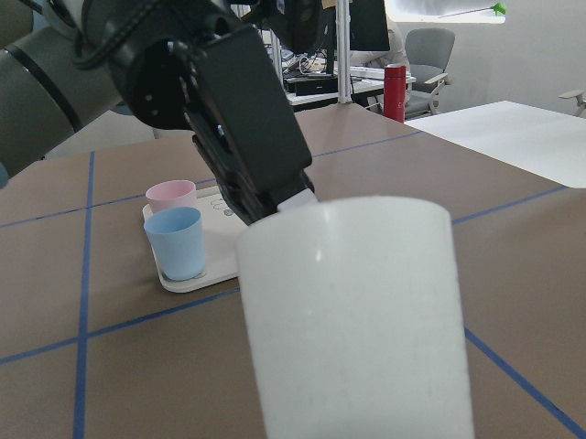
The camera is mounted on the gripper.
Going left to right through the image, is the white plastic cup seen at (x=349, y=281) the first of the pale-blue IKEA cup seen at (x=181, y=253) and the white plastic cup seen at (x=349, y=281) you would count?
No.
If your gaze crosses the photo side to side and lands on the pale-blue IKEA cup seen at (x=181, y=253) earlier than the white plastic cup seen at (x=349, y=281), which edge is it heading toward, left or right?
Right.
Applying a synthetic depth-of-field filter focused right near the lens, which would lose less detail, the white plastic cup seen at (x=349, y=281) or the pale-blue IKEA cup seen at (x=181, y=253)?
The white plastic cup.
